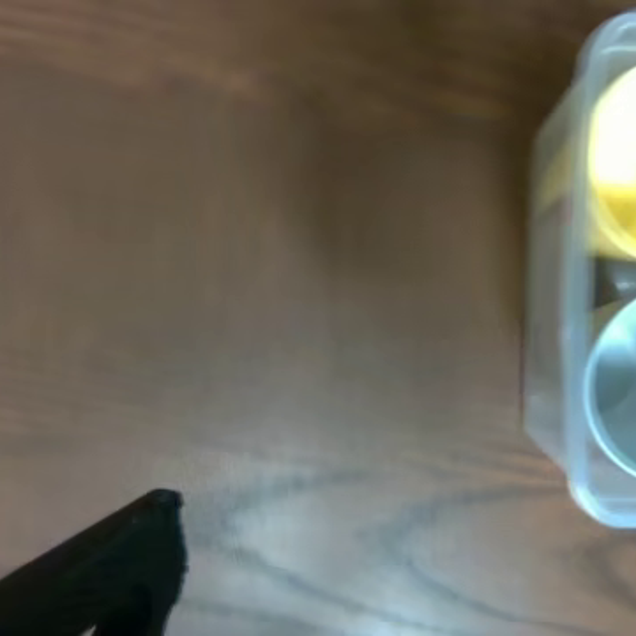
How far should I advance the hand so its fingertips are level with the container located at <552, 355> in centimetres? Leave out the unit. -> 12.6
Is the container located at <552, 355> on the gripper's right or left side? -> right
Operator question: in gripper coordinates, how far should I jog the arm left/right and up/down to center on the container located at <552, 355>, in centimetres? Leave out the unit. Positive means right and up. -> (5.8, -4.0)
